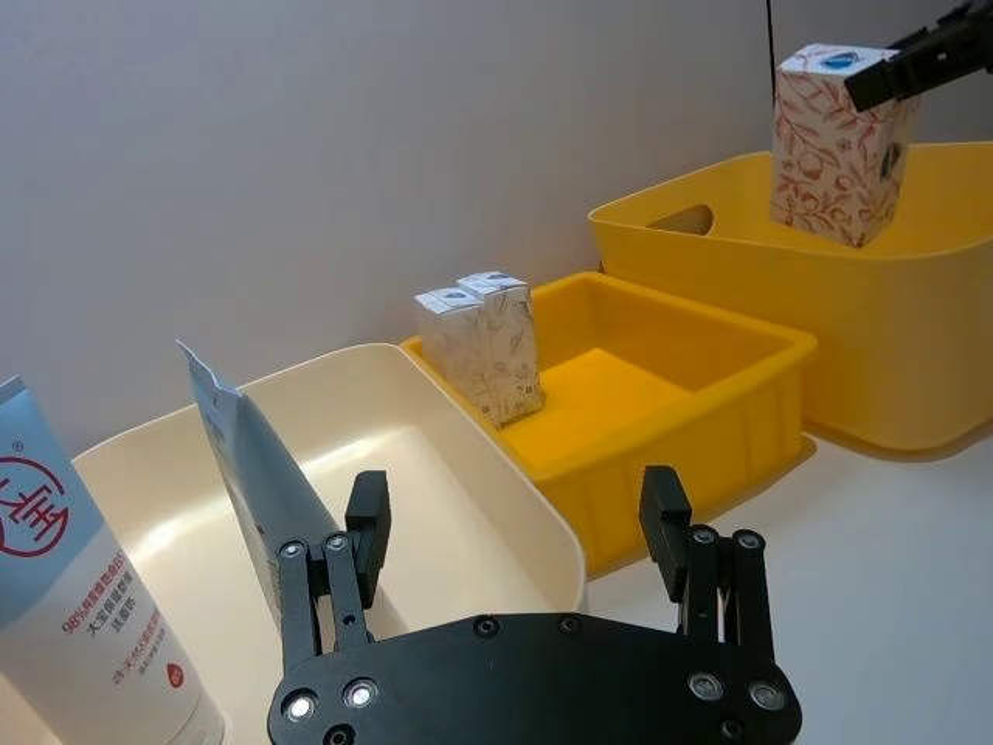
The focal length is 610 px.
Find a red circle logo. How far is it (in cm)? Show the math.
Location: (33, 511)
Endpoints: (34, 461), (34, 556)
Size in the image = 556 - 461 = 95 px
Real size: about 3.6 cm
Depth = focal length * real size / size in the image = 610 * 3.6 / 95 = 23.1 cm
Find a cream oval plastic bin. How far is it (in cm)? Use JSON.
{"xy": [481, 544], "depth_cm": 34.7}
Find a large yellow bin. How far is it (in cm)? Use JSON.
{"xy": [653, 376], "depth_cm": 46.6}
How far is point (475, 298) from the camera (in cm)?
42.5
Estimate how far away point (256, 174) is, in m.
0.42
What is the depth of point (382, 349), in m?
0.46
